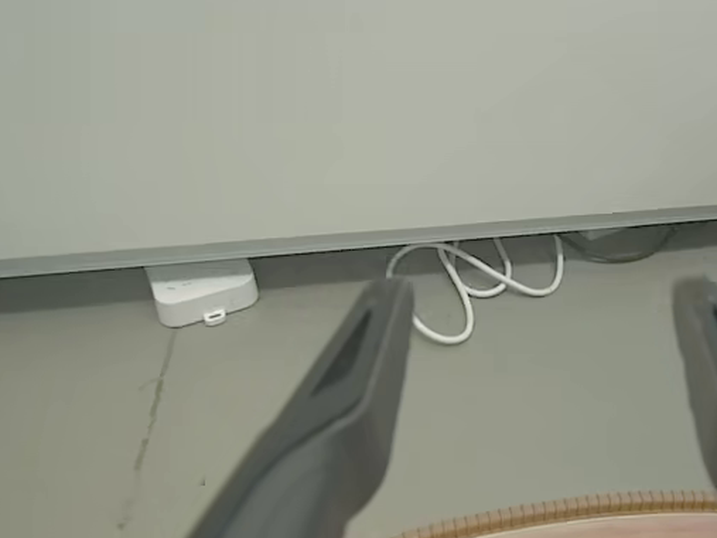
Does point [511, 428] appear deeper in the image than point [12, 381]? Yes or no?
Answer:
no
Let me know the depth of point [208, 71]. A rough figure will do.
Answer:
60 centimeters
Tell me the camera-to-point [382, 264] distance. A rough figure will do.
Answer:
80 centimeters
